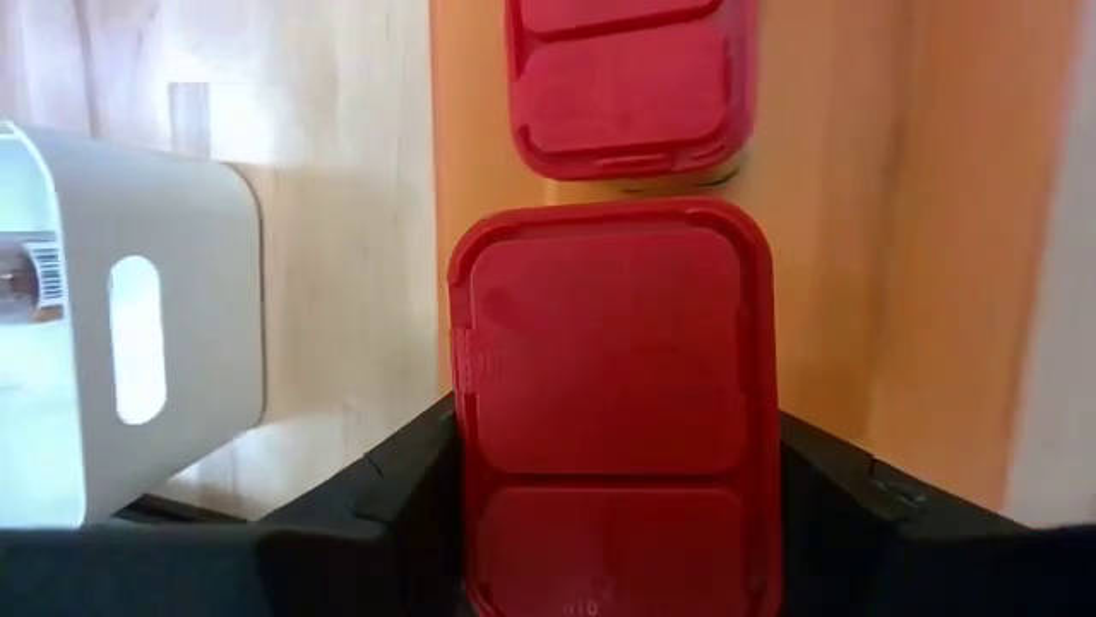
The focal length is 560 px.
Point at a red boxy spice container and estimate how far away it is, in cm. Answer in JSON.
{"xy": [613, 348], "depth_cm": 7.7}
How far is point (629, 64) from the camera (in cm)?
10.6
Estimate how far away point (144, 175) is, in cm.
19.2
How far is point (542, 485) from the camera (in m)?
0.080
